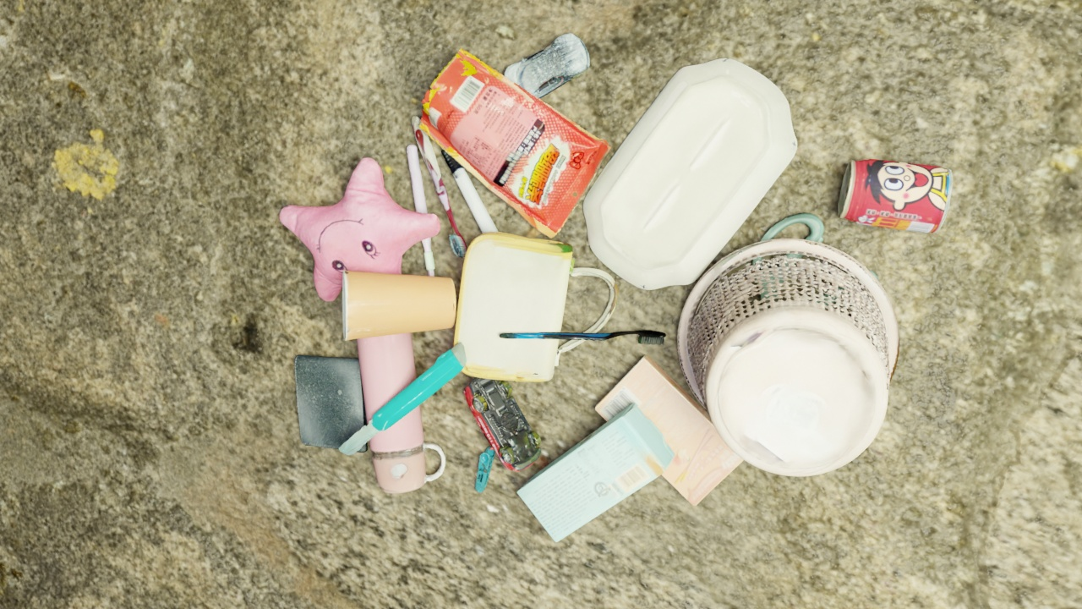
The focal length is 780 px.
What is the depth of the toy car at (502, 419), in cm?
91.0
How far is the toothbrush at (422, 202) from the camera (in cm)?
93.1
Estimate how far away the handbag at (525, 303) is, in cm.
89.0
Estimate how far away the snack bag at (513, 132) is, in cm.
87.4
